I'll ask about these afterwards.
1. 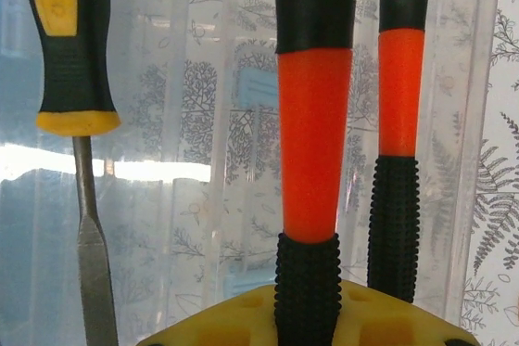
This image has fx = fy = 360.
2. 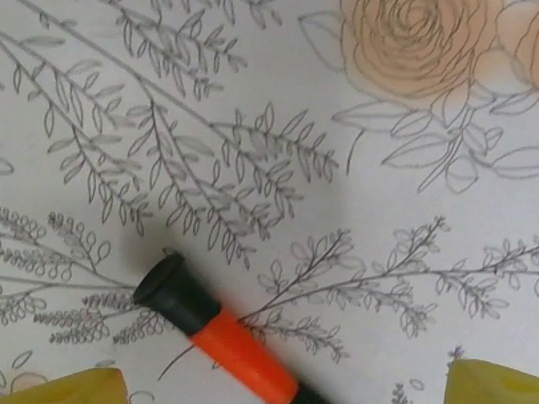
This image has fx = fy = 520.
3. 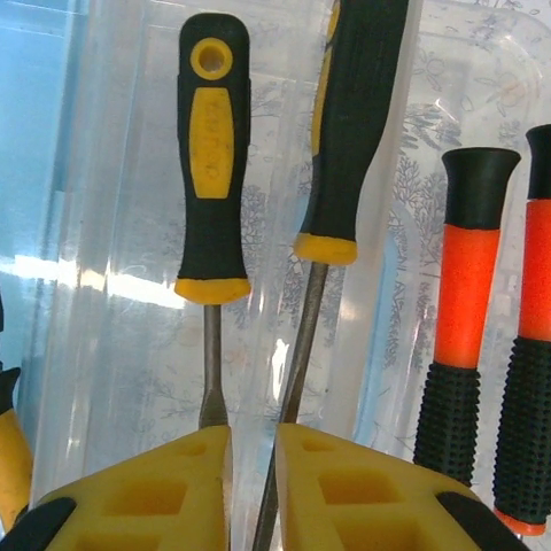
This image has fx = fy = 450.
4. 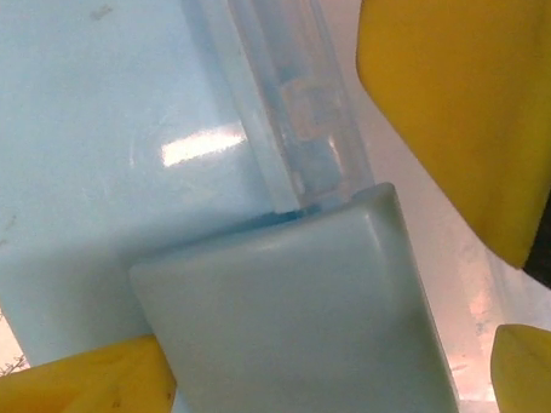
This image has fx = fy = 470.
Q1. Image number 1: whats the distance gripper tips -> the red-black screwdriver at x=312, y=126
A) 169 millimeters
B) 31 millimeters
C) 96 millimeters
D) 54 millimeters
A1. D)

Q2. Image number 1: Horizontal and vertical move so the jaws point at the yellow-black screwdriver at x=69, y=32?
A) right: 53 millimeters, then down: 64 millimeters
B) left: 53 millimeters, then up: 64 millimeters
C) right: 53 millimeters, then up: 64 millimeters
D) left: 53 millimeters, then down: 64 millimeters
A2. B)

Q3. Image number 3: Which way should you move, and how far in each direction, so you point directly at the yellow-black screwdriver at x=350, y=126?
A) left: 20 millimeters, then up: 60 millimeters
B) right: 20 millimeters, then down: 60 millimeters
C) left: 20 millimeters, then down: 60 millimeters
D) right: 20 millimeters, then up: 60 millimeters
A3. D)

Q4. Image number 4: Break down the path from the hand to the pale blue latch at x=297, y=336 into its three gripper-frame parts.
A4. left: 6 millimeters, then up: 14 millimeters, then back: 10 millimeters

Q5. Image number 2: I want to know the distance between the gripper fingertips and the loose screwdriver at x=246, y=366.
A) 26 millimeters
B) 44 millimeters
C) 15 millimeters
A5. B)

